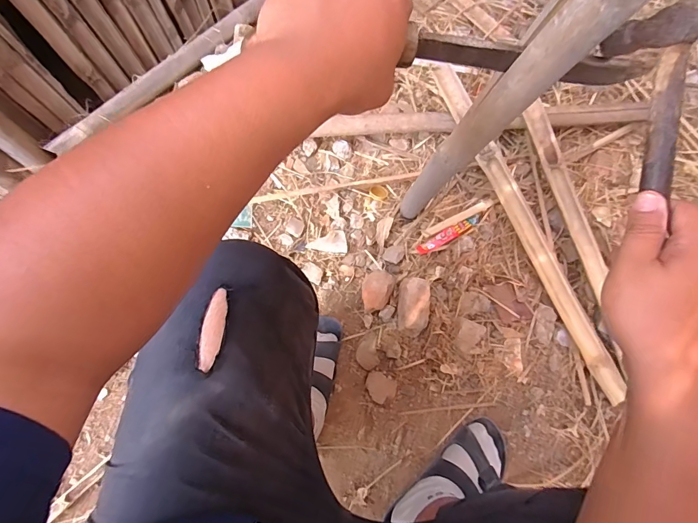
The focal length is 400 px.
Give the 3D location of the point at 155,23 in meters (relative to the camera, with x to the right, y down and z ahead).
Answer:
(-0.420, -0.516, 0.871)

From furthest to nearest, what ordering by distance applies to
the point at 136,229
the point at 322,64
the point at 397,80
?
the point at 397,80 → the point at 322,64 → the point at 136,229

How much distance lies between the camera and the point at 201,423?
374 mm

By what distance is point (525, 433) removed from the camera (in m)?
0.76

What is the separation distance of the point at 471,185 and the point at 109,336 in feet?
2.66

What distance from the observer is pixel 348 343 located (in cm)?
80.8

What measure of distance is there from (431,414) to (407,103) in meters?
0.69

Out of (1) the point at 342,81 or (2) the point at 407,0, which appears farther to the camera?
(2) the point at 407,0

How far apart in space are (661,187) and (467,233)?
53.7 cm

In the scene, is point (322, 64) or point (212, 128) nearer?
point (212, 128)

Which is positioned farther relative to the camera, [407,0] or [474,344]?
[474,344]

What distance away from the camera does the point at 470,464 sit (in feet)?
2.31

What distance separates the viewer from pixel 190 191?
20.2 centimetres

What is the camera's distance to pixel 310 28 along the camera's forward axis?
232 mm

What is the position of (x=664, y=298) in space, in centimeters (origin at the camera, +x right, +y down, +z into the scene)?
(21.1, 2.5, 27.1)

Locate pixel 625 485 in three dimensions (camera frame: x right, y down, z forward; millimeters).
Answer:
(182, 148, 267)

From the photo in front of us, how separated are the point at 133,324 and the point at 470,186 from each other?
31.35 inches

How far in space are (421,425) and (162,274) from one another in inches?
26.97

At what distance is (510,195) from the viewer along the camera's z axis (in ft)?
2.66

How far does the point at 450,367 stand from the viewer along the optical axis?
0.77 meters

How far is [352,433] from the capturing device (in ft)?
2.51

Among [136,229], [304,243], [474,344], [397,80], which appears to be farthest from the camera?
[397,80]

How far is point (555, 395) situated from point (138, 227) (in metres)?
0.82
